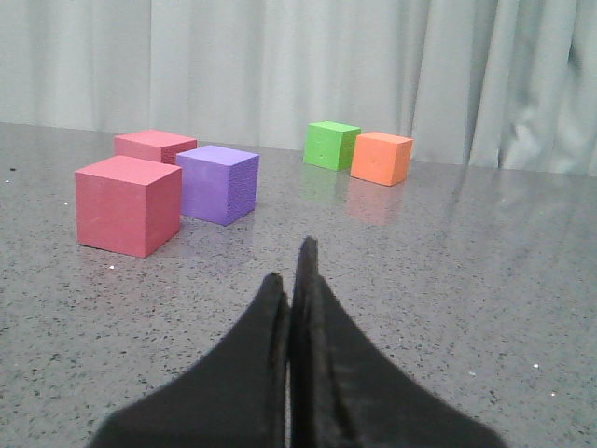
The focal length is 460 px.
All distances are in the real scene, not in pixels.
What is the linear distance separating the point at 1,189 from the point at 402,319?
418mm

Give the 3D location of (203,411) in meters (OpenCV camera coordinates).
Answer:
(-0.013, 0.027, 0.060)

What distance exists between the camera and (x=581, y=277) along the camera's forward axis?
40.6cm

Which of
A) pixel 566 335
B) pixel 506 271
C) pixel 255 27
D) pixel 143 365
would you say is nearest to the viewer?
pixel 143 365

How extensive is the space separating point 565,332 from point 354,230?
0.200 metres

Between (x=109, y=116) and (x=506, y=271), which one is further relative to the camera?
(x=109, y=116)

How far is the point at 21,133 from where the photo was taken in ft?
2.284

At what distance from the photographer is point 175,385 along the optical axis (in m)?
0.068

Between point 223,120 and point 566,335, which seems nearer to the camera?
point 566,335

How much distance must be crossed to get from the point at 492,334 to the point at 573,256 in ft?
0.673

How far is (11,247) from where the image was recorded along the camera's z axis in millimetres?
355

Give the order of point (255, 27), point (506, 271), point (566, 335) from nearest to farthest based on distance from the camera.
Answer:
1. point (566, 335)
2. point (506, 271)
3. point (255, 27)

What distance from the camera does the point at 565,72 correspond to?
2.503ft

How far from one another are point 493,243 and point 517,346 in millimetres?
184

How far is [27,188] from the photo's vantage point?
1.582 feet

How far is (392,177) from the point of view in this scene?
24.39 inches

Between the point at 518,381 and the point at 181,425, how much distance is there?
0.858ft

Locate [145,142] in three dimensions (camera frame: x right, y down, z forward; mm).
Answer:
(-157, -62, 469)

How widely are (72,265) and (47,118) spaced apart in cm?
52.4

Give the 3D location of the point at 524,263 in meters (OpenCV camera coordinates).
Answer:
(0.207, 0.055, 0.422)

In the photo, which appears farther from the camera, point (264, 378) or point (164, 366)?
point (164, 366)

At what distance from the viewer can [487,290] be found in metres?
0.364

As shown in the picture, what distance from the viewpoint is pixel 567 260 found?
44.0 cm
